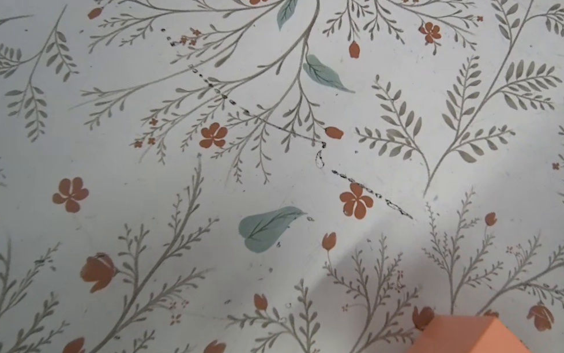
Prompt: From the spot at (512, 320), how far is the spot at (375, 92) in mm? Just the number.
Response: 123

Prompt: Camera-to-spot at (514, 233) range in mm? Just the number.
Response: 179

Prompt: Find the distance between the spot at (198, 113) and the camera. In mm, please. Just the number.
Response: 207

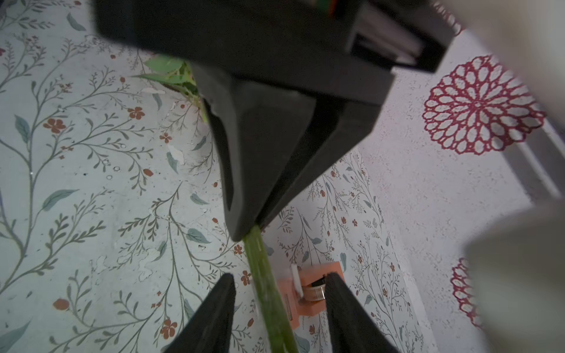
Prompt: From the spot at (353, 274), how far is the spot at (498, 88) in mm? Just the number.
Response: 480

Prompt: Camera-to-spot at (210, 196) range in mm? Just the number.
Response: 284

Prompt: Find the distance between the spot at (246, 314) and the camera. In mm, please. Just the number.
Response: 252

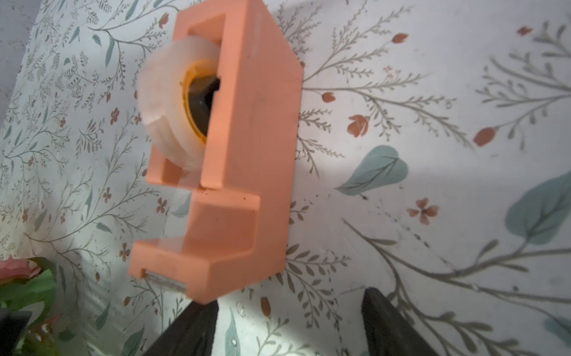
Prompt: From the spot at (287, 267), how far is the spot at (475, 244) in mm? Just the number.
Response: 85

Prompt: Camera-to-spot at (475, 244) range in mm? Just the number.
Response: 84

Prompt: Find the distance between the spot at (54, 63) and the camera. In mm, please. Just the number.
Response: 348

